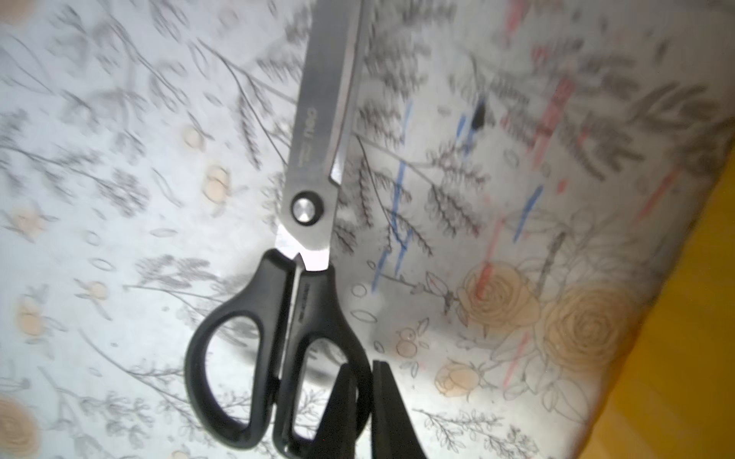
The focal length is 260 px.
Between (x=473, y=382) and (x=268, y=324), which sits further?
(x=473, y=382)

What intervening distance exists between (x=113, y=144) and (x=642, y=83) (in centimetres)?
19.5

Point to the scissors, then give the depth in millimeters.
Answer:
(307,223), 85 millimeters

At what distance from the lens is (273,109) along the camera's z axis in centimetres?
9.6

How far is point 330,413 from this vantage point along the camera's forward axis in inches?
2.70

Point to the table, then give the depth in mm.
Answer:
[120,199], 107 mm

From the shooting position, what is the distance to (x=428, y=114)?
9.3cm

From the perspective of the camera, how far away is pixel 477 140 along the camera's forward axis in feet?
0.31

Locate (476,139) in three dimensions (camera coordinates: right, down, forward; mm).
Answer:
(41, -31, 94)

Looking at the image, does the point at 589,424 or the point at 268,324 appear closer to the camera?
the point at 268,324

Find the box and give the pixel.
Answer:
(684,318)

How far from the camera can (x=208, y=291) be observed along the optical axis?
0.11 meters

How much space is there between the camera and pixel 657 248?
9.7cm

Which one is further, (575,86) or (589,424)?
(589,424)

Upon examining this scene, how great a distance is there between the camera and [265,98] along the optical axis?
95mm

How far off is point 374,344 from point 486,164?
83 mm

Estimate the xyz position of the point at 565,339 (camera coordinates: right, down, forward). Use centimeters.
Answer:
(8.4, 4.3, 10.7)

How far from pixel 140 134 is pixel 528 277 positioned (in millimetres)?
162

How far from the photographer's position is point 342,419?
6.6 centimetres

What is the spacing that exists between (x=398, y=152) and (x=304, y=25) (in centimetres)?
5.2
